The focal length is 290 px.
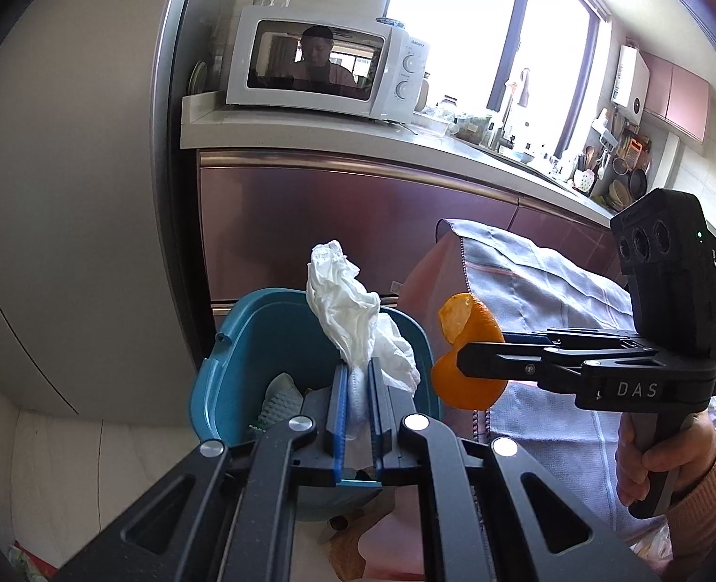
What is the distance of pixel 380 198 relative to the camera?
1.726ft

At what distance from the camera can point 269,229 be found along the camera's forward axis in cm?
50.4

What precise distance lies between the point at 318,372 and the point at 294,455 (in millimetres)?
309

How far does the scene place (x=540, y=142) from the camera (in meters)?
1.156

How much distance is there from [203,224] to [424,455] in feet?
1.682

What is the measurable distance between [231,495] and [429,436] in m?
0.060

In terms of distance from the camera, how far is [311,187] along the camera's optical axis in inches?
18.61

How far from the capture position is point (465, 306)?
15.8 cm

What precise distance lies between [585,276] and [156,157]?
2.238 feet

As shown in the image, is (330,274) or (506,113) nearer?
(330,274)

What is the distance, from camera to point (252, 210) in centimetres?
46.9

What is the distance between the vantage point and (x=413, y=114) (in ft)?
2.198

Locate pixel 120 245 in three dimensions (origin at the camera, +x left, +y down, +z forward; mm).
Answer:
(365, -71, 326)

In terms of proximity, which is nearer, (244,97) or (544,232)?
(244,97)

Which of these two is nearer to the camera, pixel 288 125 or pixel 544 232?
pixel 288 125

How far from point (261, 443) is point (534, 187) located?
79.4 centimetres

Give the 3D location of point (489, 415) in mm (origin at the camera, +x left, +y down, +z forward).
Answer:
(-90, 84, 169)

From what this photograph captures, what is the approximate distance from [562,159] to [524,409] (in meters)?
1.927

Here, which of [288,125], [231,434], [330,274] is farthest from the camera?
[288,125]

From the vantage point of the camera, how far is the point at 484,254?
1.045ft

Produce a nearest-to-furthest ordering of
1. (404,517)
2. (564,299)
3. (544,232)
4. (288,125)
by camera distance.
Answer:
(404,517), (564,299), (288,125), (544,232)

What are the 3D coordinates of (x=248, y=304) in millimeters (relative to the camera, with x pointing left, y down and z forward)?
(108, 13, 272)

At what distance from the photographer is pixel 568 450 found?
14.6cm
